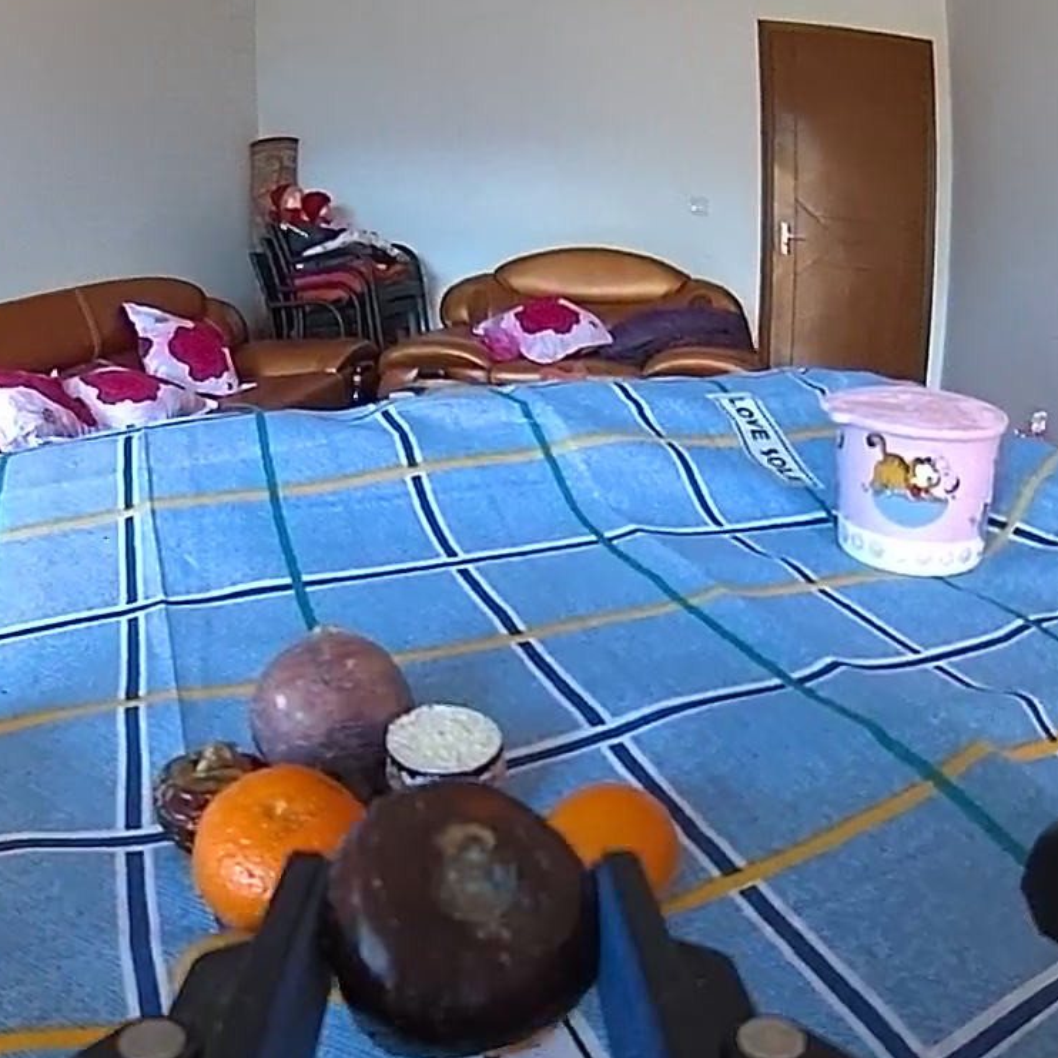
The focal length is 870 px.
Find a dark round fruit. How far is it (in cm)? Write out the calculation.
Location: (458, 918)
Edges: (328, 918), (596, 918)
Size in pixels = 596 − 328 = 268 px
Physical size ≈ 3.4 cm
Depth = focal length × physical size / size in pixels = 870 × 3.4 / 268 = 11.0 cm
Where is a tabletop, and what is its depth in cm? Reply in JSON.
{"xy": [773, 680], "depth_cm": 31.3}
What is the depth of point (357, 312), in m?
3.751
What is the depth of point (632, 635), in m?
0.352
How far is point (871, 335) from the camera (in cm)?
380.9
